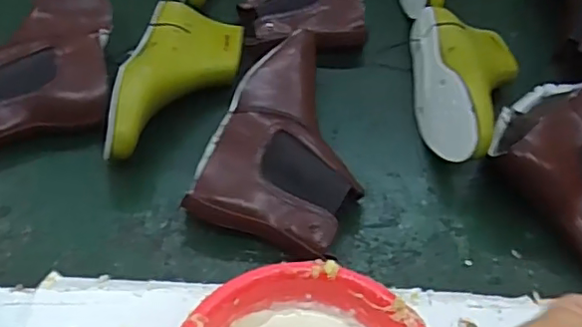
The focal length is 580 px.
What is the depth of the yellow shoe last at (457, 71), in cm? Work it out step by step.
Edge pixels: (444, 0), (455, 162)
Actual span ≈ 19.3 cm
Apparent span = √((455 - 444)² + (162 - 0)²) = 162 px
Distance from the camera = focal length × actual span / apparent span = 580 × 19.3 / 162 = 69.1 cm
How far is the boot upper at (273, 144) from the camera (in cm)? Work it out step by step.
Edge pixels: (312, 32), (214, 224)
Actual span ≈ 22.7 cm
Apparent span = √((312 - 214)² + (224 - 32)²) = 216 px
Distance from the camera = focal length × actual span / apparent span = 580 × 22.7 / 216 = 61.0 cm
